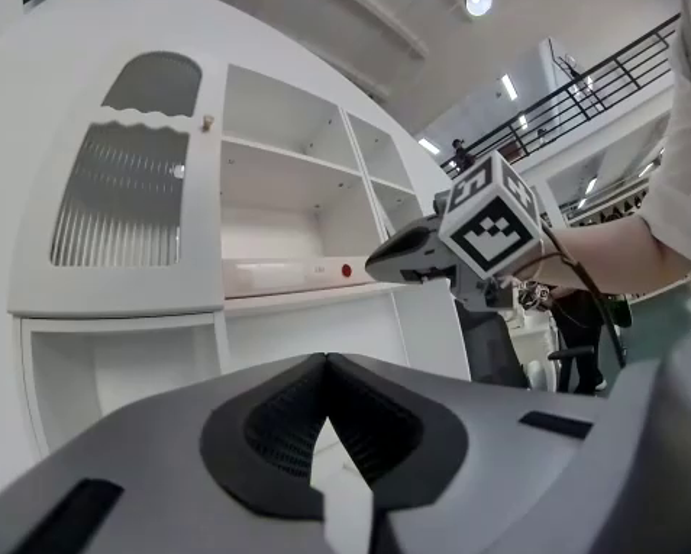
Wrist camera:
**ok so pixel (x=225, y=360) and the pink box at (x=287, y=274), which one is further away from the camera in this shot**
the pink box at (x=287, y=274)

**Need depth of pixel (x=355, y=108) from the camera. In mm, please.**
1171 millimetres

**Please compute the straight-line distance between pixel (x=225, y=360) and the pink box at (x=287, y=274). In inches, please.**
6.2 inches

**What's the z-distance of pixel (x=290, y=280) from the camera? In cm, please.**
34.7 centimetres

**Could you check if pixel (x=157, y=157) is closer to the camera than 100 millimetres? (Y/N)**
N

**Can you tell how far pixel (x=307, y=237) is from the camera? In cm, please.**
68.0 centimetres

